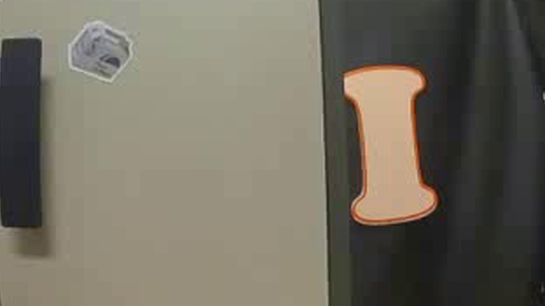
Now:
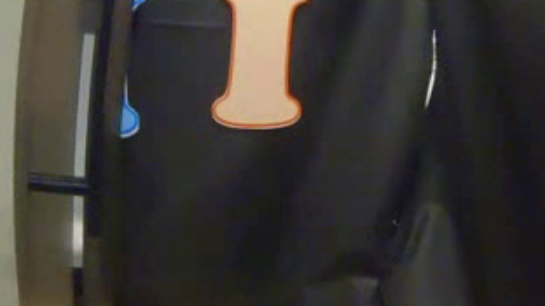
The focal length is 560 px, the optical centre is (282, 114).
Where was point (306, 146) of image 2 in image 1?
[442, 231]
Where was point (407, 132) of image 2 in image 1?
[540, 198]
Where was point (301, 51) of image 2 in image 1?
[426, 138]
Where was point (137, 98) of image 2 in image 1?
hidden
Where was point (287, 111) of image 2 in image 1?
[424, 199]
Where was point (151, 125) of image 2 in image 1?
hidden
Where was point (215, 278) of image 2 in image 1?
out of view
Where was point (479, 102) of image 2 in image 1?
out of view
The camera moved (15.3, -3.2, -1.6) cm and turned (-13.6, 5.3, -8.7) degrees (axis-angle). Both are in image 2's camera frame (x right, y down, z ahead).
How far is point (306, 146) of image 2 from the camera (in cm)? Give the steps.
Same point in image 1: (442, 231)
Lens distortion: too large to triangulate
Depth ≈ 115.2 cm
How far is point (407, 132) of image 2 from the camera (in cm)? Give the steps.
Same point in image 1: (540, 198)
Lens distortion: too large to triangulate
Depth ≈ 114.1 cm
